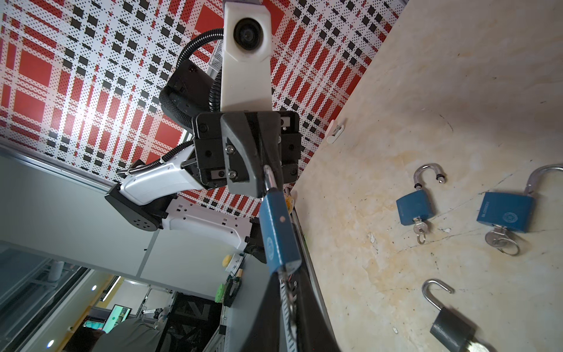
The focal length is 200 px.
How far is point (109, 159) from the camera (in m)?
0.69
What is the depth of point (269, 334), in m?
0.06
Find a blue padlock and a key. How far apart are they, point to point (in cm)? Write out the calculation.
Blue padlock: pixel (279, 232), depth ≈ 9.4 cm
Key: pixel (286, 274), depth ≈ 8.7 cm
Difference in the image plane ≈ 1.6 cm
Depth difference = 9.4 - 8.7 = 0.7 cm
Straight-line distance = √(difference in the image plane² + depth difference²) = √(1.6² + 0.7²) = 1.7 cm
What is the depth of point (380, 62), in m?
0.59
